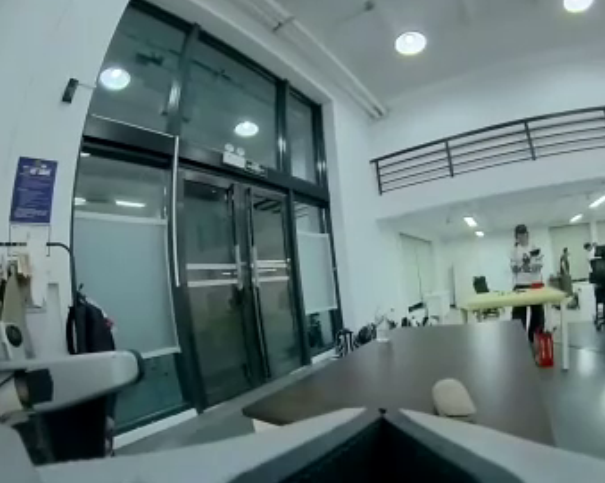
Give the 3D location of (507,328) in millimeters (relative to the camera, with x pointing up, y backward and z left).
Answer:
(-434, -1040, -1011)

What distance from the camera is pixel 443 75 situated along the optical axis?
4.594 metres

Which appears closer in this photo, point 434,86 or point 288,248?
point 288,248

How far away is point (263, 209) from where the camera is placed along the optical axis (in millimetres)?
3590

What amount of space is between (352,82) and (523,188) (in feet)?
11.735

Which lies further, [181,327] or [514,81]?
[514,81]

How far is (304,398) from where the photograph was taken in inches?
29.16

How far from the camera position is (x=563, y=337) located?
1.559 meters

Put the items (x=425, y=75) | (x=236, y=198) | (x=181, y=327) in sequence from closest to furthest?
(x=181, y=327) → (x=236, y=198) → (x=425, y=75)

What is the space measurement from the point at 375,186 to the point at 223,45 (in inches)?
143.09

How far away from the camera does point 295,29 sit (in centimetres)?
356.0

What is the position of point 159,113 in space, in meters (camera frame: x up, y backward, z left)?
(1.375, -2.841, 1.584)

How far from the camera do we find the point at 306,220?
4.292 metres

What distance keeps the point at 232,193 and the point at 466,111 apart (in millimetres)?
4447

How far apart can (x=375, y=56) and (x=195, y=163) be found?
12.836ft

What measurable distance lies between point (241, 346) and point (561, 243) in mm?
9182

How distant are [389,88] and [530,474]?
6.314 meters

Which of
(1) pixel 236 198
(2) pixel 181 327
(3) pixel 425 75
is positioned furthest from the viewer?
(3) pixel 425 75

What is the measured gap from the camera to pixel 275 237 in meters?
3.682

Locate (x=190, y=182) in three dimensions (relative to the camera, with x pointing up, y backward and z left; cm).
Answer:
(62.2, -292.2, 119.6)

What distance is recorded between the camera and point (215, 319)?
111.55 inches

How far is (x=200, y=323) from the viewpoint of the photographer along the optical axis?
2703 millimetres
